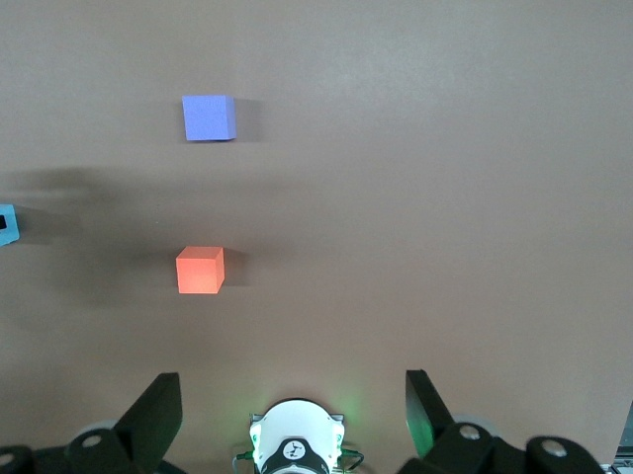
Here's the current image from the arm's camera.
Give me the depth of pixel (541, 220). Use inches.
Answer:
25.5 inches.
What depth does the camera see pixel (282, 207) at? Use inches.
Answer:
It's 25.1 inches away.
Which is nearest the camera out of pixel (115, 195) and pixel (188, 129)?
Answer:
It's pixel (188, 129).
Give me the range from the camera to pixel (221, 18). Use inches.
Answer:
It's about 21.6 inches away.
I want to know how far pixel (95, 150) is from the camera. Use inches.
Answer:
That's 23.8 inches.
Estimate the camera's range to pixel (505, 43). Use inches.
Answer:
Pixel (505, 43) sits about 22.2 inches away.
Please estimate how far pixel (95, 150) lies from pixel (505, 43). Use inches.
Answer:
It's about 25.7 inches.
